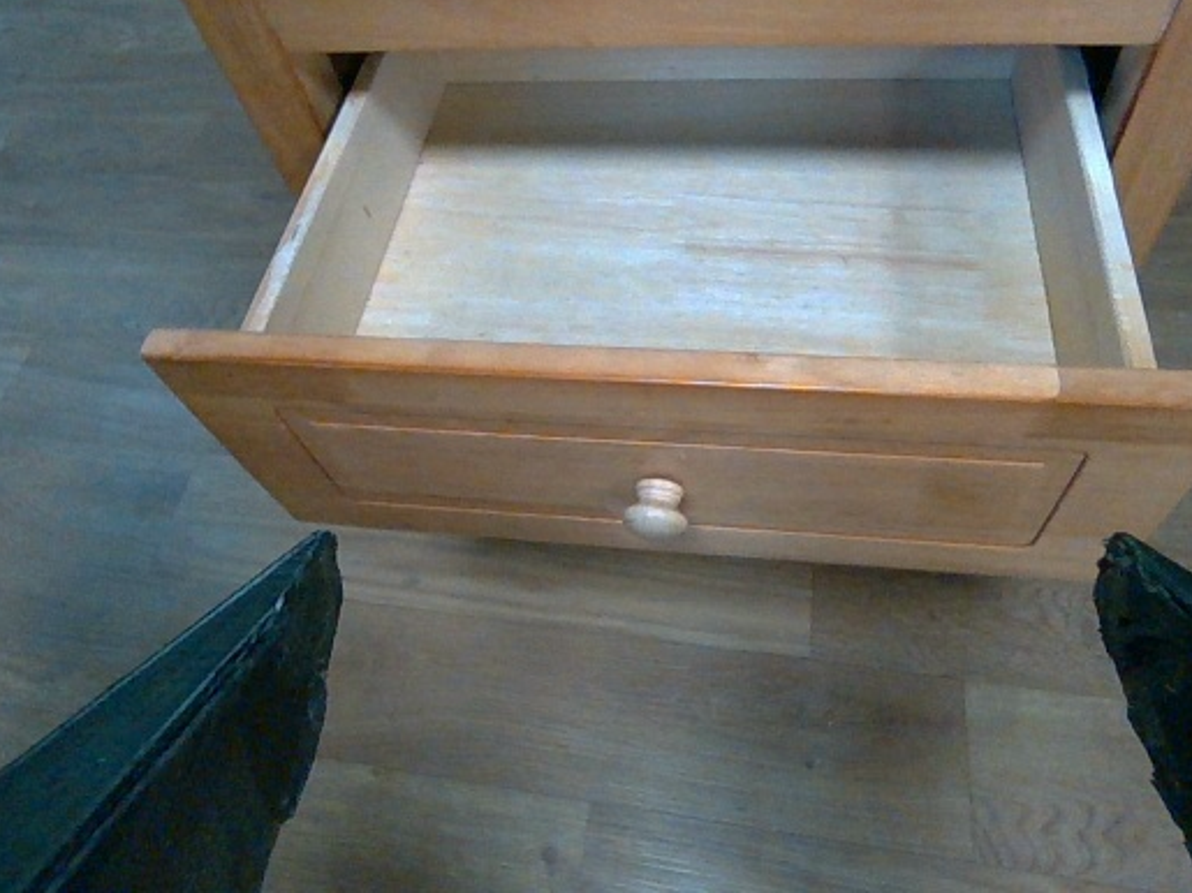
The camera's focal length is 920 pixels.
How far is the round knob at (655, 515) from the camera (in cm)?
33.9
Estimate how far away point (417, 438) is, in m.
0.350
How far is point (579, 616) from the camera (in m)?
0.666
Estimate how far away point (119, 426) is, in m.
0.821
